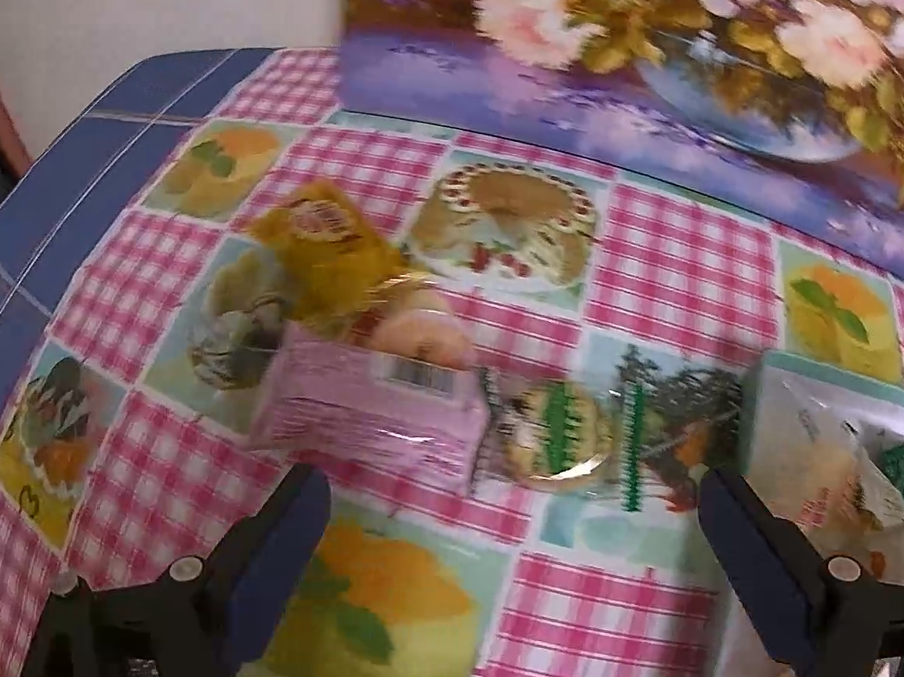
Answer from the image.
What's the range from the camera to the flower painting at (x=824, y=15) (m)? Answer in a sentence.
Looking through the camera, the flower painting at (x=824, y=15) is about 0.209 meters away.
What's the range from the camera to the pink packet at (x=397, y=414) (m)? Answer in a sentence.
Looking through the camera, the pink packet at (x=397, y=414) is about 0.194 meters away.
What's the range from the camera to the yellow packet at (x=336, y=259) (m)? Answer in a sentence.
Looking through the camera, the yellow packet at (x=336, y=259) is about 0.229 meters away.
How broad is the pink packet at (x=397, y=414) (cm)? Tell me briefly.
The width of the pink packet at (x=397, y=414) is 4.8 centimeters.
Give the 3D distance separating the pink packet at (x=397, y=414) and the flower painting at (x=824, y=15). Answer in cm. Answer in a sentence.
The estimated distance from the flower painting at (x=824, y=15) to the pink packet at (x=397, y=414) is 34.8 centimeters.
